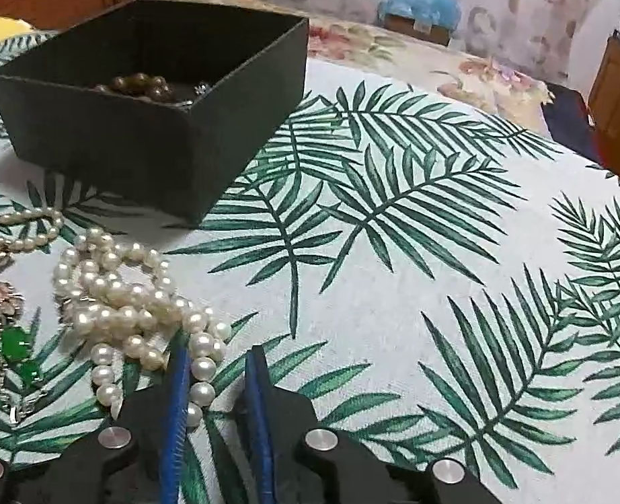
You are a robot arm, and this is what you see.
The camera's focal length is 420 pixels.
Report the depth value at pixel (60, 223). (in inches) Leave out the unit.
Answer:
6.3
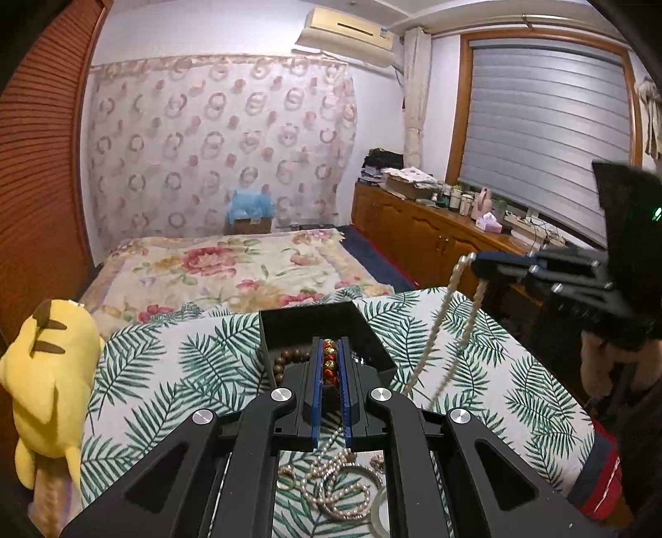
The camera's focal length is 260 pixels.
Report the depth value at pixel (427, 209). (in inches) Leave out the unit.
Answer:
63.4
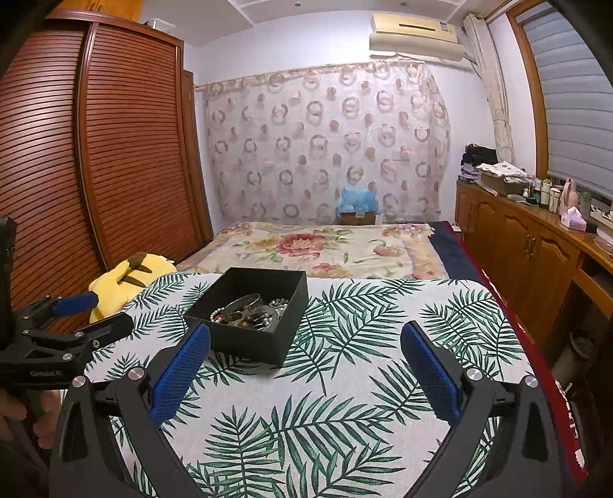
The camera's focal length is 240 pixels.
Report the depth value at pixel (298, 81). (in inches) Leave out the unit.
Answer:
66.8
